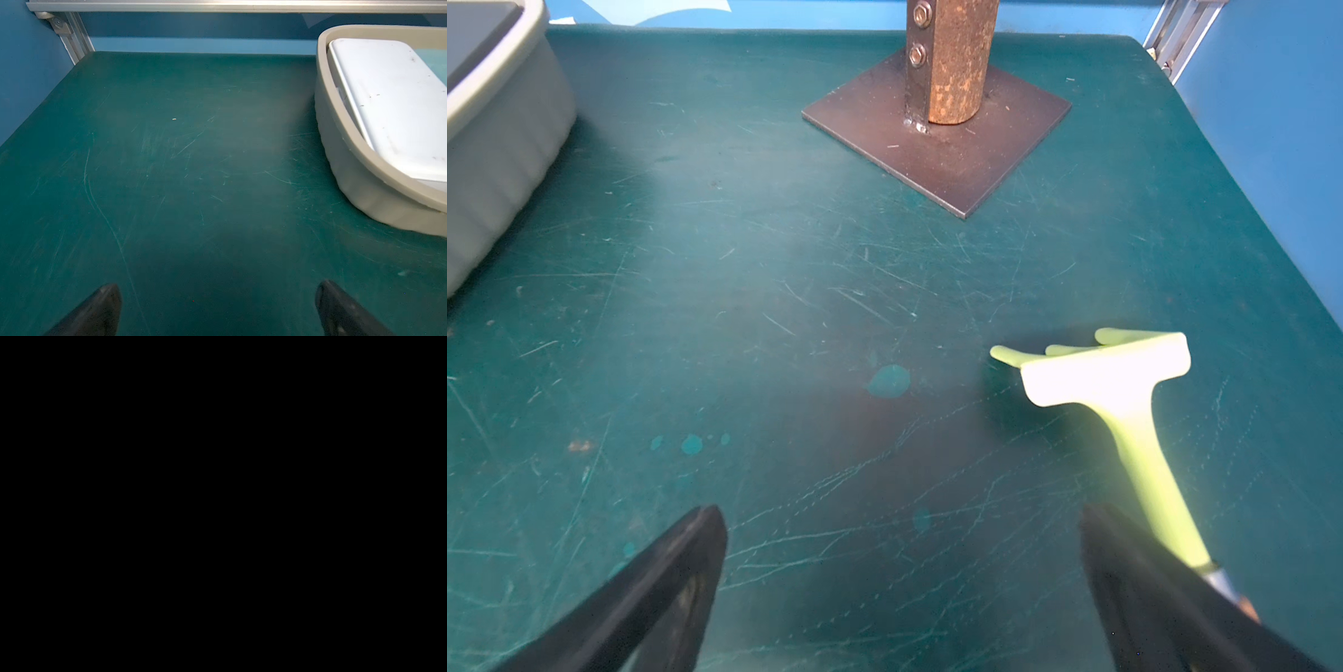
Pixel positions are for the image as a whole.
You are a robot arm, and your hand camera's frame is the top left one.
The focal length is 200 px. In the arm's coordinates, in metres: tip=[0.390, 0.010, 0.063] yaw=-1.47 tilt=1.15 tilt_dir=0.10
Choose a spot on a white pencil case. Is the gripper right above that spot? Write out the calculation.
White pencil case: pixel (404, 114)
Spot straight below the gripper: (221, 298)
Gap right in the picture ≈ 0.159 m
Gap up in the picture ≈ 0.119 m
Picture right, in the arm's axes = (cos(yaw), sin(yaw)) = (cos(-1.47), sin(-1.47)) = (0.101, -0.995)
Picture up, in the arm's axes = (-sin(yaw), cos(yaw)) = (0.995, 0.101)
Move = gap right × picture right + gap up × picture up = 0.159 × (0.101, -0.995) + 0.119 × (0.995, 0.101) = (0.134, -0.146) m
Target = tip + move = (0.390, 0.010) + (0.134, -0.146) = (0.524, -0.136) m
Length of the move = √(0.134² + (-0.146)²) = 0.198 m
Lined up (within 0.02 m)? 0.198 ≥ 0.02, so no
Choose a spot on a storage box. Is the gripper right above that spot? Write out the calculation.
Storage box: pixel (341, 168)
Spot straight below the gripper: (221, 298)
Gap right in the picture ≈ 0.106 m
Gap up in the picture ≈ 0.088 m
Picture right, in the arm's axes = (cos(yaw), sin(yaw)) = (cos(-1.47), sin(-1.47)) = (0.101, -0.995)
Picture up, in the arm's axes = (-sin(yaw), cos(yaw)) = (0.995, 0.101)
Move = gap right × picture right + gap up × picture up = 0.106 × (0.101, -0.995) + 0.088 × (0.995, 0.101) = (0.098, -0.097) m
Target = tip + move = (0.390, 0.010) + (0.098, -0.097) = (0.488, -0.087) m
Length of the move = √(0.098² + (-0.097)²) = 0.138 m
Lined up (within 0.02 m)? 0.138 ≥ 0.02, so no
